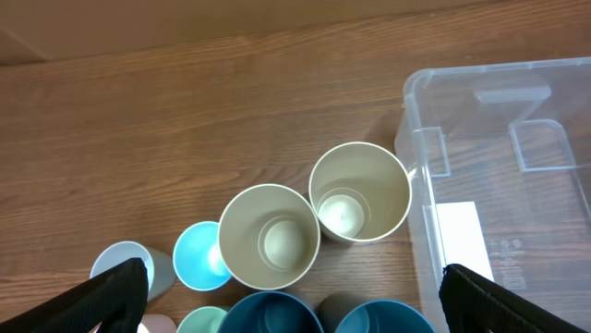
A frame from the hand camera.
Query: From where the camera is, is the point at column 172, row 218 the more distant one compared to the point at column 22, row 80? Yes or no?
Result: No
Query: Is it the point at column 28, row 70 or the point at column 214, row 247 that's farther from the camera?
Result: The point at column 28, row 70
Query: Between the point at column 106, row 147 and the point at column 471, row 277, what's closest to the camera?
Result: The point at column 471, row 277
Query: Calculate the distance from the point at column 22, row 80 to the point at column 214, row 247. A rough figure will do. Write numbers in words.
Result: Fifty centimetres
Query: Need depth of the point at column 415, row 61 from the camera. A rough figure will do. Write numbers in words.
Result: Fifty centimetres
